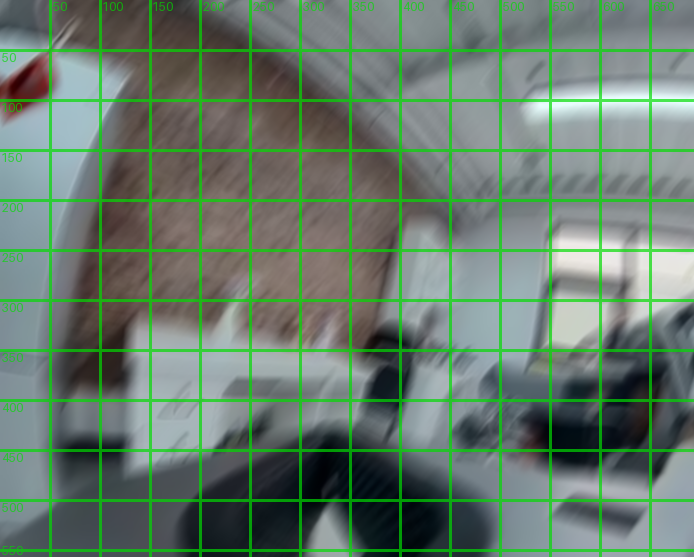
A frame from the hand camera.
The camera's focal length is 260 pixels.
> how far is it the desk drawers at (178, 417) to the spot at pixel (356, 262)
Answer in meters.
1.6 m
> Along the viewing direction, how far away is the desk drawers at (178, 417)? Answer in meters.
0.7 m
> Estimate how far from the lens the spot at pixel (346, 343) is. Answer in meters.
2.0 m
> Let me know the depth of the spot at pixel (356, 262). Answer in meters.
2.0 m
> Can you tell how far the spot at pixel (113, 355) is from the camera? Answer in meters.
0.9 m
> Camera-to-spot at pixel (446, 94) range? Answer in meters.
1.9 m
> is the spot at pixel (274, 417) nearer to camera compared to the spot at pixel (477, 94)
yes
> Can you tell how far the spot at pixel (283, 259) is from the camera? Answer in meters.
1.6 m
